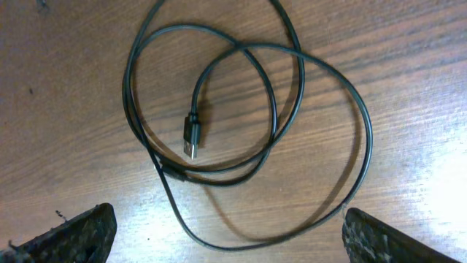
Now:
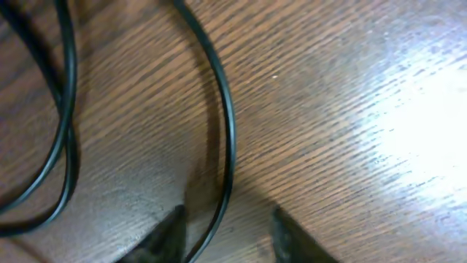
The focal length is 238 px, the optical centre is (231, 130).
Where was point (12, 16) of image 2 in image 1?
[268, 86]
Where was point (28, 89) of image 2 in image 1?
[256, 118]
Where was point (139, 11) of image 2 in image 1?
[334, 100]
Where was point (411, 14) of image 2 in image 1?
out of view
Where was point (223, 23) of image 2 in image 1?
[377, 118]
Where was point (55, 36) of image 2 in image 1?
[284, 99]
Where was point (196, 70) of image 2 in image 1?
[352, 135]
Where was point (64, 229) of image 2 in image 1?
[237, 191]
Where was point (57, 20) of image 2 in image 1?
[289, 92]
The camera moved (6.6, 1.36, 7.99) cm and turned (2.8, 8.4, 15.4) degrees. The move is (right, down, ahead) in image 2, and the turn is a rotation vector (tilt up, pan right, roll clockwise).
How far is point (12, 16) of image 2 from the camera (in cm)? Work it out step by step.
In image 1: (268, 86)
Lens distortion: small
Without the rotation = (268, 86) rotated by (-2.8, -8.4, -15.4) degrees = (222, 95)
Shift in x = 222 - 12 = 210 px
Pixels from centre = 222 - 231 = -9 px
Depth = (focal length * move right - pixels from centre * move ahead) / shift = (238 * 6.6 - (-9) * 7.99) / 210 = (1570.8 - (-71.91)) / 210 = 1642.71 / 210 = 7.8 cm
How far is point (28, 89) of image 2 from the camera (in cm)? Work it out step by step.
In image 1: (256, 118)
Lens distortion: small
Without the rotation = (256, 118) rotated by (-2.8, -8.4, -15.4) degrees = (219, 128)
Shift in x = 219 - 28 = 191 px
Pixels from centre = 219 - 231 = -12 px
Depth = (focal length * move right - pixels from centre * move ahead) / shift = (238 * 6.6 - (-12) * 7.99) / 191 = (1570.8 - (-95.88)) / 191 = 1666.68 / 191 = 8.7 cm
